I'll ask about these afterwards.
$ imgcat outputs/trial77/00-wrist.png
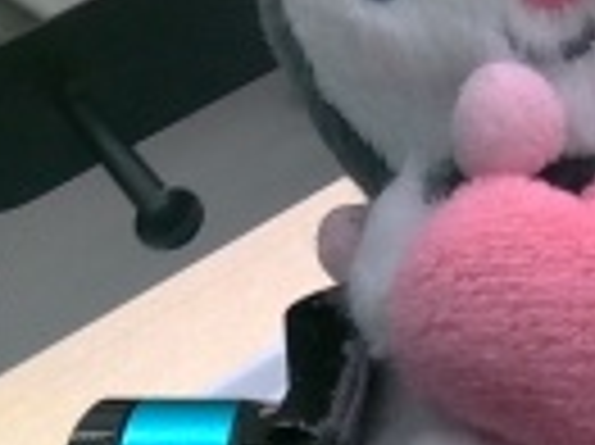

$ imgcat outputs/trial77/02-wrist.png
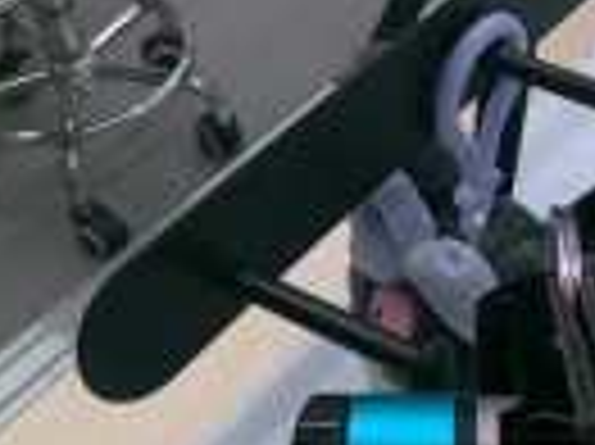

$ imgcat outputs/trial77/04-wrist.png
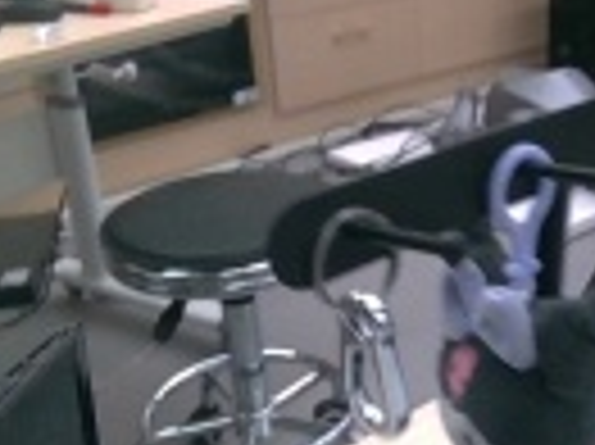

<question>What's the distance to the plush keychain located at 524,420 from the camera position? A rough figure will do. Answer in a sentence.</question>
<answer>The plush keychain located at 524,420 is at a depth of 0.30 metres.</answer>
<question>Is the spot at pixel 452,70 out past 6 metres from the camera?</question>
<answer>No</answer>
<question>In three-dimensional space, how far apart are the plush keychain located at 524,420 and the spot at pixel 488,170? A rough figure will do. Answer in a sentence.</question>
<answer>The Euclidean distance from the plush keychain located at 524,420 to the spot at pixel 488,170 measures 0.08 metres.</answer>
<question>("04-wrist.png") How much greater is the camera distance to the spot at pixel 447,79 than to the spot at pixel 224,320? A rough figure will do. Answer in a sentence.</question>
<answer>Subtracting the depth of the spot at pixel 224,320 from that of the spot at pixel 447,79 gives 1.83 metres.</answer>
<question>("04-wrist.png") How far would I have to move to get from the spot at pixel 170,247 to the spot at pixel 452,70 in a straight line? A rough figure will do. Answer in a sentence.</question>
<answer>As the crow flies, the spot at pixel 170,247 to the spot at pixel 452,70 is 2.21 metres.</answer>
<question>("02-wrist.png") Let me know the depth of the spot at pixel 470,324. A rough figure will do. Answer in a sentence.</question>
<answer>From where the picture was taken, the spot at pixel 470,324 is about 0.20 metres away.</answer>
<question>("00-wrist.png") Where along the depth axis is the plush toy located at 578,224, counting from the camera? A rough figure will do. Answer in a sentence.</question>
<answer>The plush toy located at 578,224 is at a depth of 0.06 metres.</answer>
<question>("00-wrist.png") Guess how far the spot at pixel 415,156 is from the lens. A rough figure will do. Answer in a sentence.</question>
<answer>The distance from the camera to the spot at pixel 415,156 is 0.07 metres.</answer>
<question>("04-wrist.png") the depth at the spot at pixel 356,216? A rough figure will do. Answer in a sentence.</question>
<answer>By my estimate, the spot at pixel 356,216 is 0.26 metres from the camera.</answer>
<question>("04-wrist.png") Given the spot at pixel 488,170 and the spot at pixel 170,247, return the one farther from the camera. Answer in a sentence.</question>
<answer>Out of the spot at pixel 488,170 and the spot at pixel 170,247, the one further from the camera is the spot at pixel 170,247.</answer>
